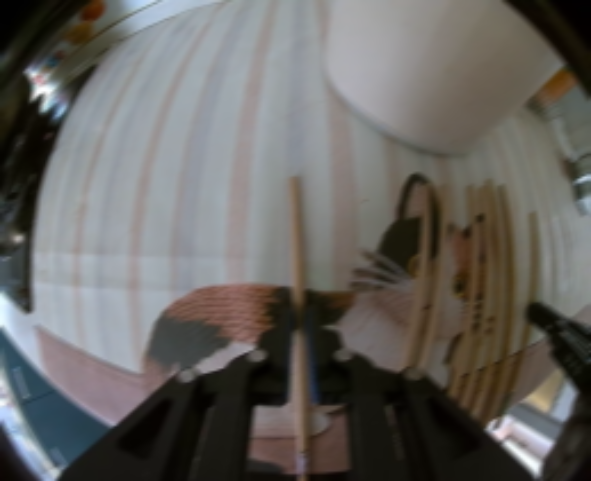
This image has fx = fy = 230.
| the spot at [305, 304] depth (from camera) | 0.129 m |
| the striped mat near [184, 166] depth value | 0.137 m |
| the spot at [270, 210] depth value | 0.135 m |
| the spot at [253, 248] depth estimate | 0.133 m |
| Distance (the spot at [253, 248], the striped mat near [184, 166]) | 0.079 m |
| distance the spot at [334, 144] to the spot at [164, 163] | 0.124 m |
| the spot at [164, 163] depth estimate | 0.137 m |
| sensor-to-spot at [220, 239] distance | 0.133 m |
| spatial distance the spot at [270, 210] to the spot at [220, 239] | 0.036 m |
